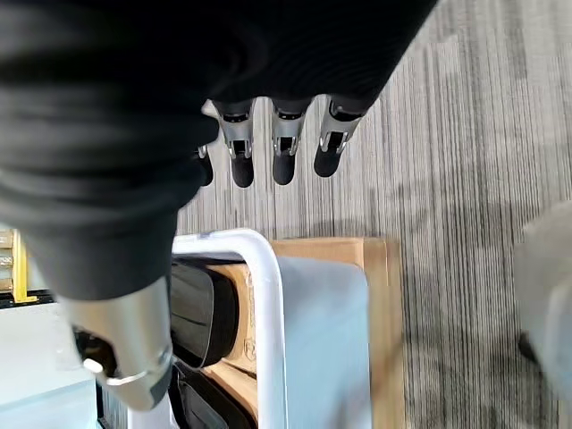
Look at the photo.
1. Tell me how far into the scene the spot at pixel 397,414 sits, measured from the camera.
56.2 cm.
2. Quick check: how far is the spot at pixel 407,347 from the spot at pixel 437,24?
64.4 cm.
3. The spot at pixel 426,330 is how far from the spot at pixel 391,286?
11.8 cm.
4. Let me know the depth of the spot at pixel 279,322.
27.8 cm.
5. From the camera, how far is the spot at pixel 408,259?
58.4 cm.
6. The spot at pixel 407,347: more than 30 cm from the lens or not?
Yes.
